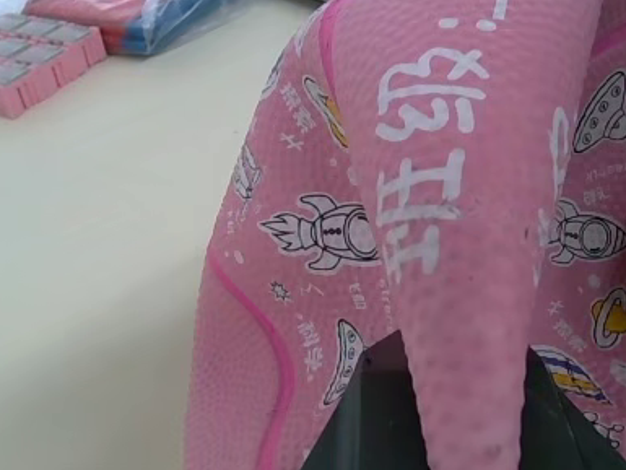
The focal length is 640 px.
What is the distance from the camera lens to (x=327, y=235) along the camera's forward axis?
0.128m

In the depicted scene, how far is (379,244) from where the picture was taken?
2.81 inches

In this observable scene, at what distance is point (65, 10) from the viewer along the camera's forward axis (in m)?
0.460

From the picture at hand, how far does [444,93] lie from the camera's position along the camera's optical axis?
0.073 meters

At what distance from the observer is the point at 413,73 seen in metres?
0.078

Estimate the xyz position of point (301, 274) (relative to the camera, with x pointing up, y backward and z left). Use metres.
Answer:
(-0.008, -0.134, 0.002)

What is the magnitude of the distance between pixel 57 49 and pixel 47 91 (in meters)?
0.037

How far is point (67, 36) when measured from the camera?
1.448ft

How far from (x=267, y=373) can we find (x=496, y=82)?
0.276 ft

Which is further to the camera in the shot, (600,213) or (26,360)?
(26,360)

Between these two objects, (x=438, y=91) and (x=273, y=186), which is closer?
(x=438, y=91)

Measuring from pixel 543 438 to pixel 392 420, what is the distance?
16 millimetres

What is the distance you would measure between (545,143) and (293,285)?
74mm

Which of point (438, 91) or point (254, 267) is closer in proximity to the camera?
point (438, 91)

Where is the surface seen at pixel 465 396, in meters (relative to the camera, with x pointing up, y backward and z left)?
(-0.015, -0.058, -0.014)

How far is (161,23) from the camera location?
1.485ft

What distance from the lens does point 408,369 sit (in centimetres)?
7.2

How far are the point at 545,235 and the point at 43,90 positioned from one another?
0.393 meters

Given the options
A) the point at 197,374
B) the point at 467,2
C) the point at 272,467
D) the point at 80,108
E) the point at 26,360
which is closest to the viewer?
the point at 467,2

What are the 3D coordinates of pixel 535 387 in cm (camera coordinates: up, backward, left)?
(-1.7, -7.0, -2.5)

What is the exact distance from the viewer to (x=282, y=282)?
137 mm

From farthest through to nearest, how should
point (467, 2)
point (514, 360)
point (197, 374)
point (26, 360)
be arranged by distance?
point (26, 360)
point (197, 374)
point (467, 2)
point (514, 360)

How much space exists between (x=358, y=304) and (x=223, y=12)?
16.98 inches
